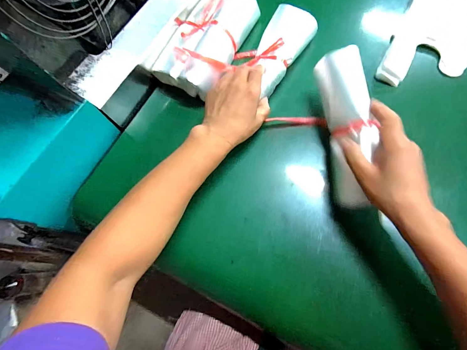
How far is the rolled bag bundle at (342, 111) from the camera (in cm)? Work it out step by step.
Edge pixels: (338, 48), (364, 206)
Physical size ≈ 20.7 cm
Apparent size = √((364 − 338)² + (206 − 48)²) = 160 px
Focal length ≈ 250 px
Depth = focal length × physical size ÷ apparent size = 250 × 20.7 ÷ 160 = 32.3 cm
